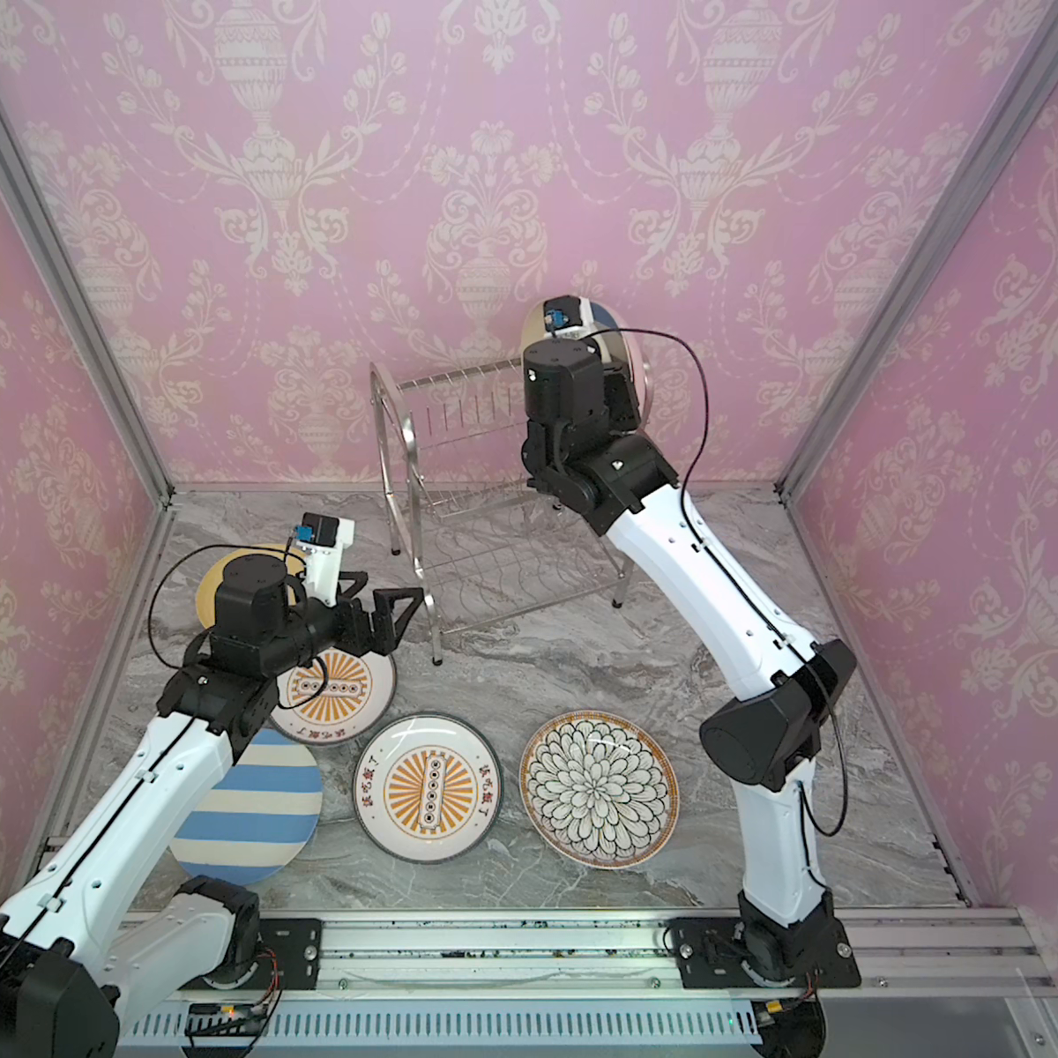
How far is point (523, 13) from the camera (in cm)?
72.0
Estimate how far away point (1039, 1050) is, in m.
0.70
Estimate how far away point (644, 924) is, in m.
0.79
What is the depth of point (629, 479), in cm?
55.7
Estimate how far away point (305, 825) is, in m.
0.84
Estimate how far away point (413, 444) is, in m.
0.76
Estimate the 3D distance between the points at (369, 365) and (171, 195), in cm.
35.1
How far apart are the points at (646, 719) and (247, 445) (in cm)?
82.9
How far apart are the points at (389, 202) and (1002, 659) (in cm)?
97.0
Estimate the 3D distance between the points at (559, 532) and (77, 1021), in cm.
93.6
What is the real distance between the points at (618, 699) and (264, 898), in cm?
54.2
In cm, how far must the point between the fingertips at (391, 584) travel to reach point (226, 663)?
22.3
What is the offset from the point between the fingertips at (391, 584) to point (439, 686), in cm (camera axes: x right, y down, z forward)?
5.5, 16.3, 21.5
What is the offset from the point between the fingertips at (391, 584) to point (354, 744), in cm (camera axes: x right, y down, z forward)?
-6.3, 23.1, 15.2
